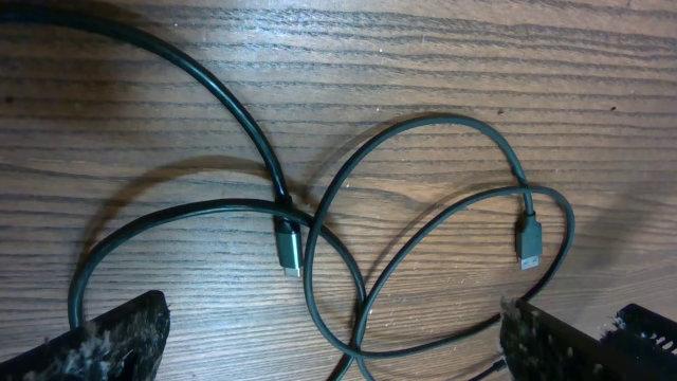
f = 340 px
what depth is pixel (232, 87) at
around 121 mm
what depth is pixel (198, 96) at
around 118 mm
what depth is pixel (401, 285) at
around 200 mm
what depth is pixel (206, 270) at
around 150 mm
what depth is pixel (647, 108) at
around 207 mm
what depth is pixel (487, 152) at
around 177 mm
